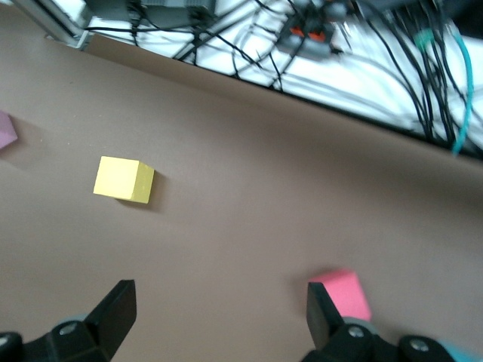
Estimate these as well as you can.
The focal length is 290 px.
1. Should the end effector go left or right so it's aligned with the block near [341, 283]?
right
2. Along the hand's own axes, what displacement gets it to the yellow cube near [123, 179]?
left by 16.7 cm, up by 3.2 cm and forward by 28.1 cm
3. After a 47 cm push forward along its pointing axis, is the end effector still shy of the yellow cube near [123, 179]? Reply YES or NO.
NO
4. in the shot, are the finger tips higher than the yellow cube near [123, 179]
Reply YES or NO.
NO
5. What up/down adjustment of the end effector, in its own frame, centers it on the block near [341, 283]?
down by 10.2 cm
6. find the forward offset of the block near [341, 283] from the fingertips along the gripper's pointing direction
21.5 cm
